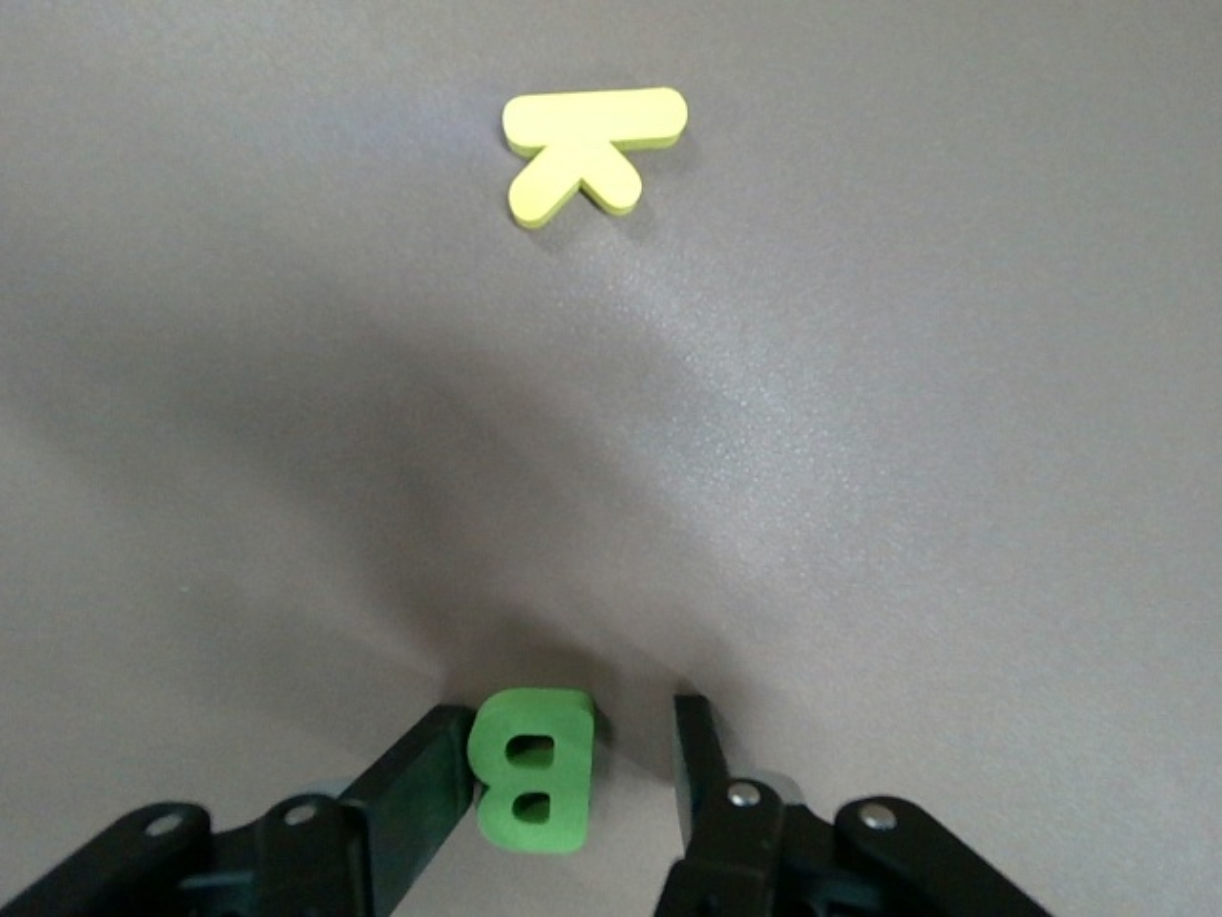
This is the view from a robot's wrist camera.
Physically, the green letter at pixel (531, 734) is about 31 millimeters in length.
Side to side, the width of the green letter at pixel (531, 734) is about 22 millimeters.
